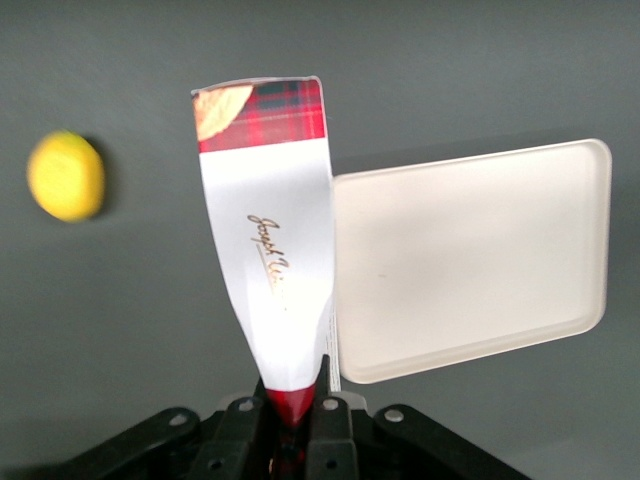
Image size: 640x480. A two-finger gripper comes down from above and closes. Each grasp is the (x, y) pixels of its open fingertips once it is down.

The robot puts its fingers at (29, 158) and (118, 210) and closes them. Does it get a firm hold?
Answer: Yes

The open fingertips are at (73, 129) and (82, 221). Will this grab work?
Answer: Yes

